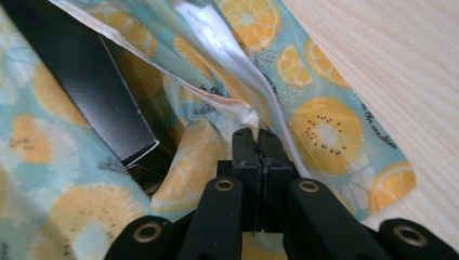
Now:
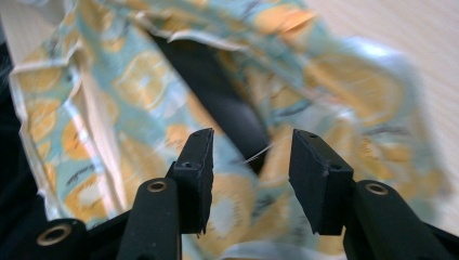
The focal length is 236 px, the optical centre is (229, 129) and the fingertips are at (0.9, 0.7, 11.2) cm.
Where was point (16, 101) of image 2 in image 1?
out of view
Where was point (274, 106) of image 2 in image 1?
[185, 99]
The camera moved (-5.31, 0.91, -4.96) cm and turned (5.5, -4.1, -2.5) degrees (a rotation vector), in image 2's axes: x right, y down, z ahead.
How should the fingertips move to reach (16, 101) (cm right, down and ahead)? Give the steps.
In image 1: out of view, so can't triangulate
Estimated depth ≈ 23.3 cm
Right of the camera ≈ -21.2 cm
Down from the camera ≈ -2.9 cm
Offset = (right, down, depth) − fingertips = (-21.2, -2.9, 23.3) − (0.9, 0.7, 11.2) = (-22.1, -3.6, 12.1) cm
Between the fingers? no
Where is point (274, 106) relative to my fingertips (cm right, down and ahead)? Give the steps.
In image 1: (185, 99)
Lens distortion: small
With the camera's turn undone = (185, 99) rotated by (-5.5, 4.1, 2.5) degrees = (203, 121)
Parallax in x = 203 − 274 = -71 px
Pixels from centre = 203 − 229 = -26 px
Depth = (focal length × move right − pixels from centre × move ahead) ÷ parallax = (236 × (-5.31) − (-26) × (-4.96)) ÷ (-71) = (-1253.16 − 128.96) ÷ (-71) = -1382.12 ÷ (-71) = 19.5 cm
Right of the camera = (x − centre x) × depth ÷ focal length = (274 − 229) × 19.5 ÷ 236 = 3.7 cm
Down from the camera = (y − centre y) × depth ÷ focal length = (106 − 129) × 19.5 ÷ 236 = -1.9 cm
Offset = (right, down, depth) − fingertips = (3.7, -1.9, 19.5) − (0.9, 0.7, 11.2) = (2.8, -2.6, 8.3) cm
Between the fingers? no
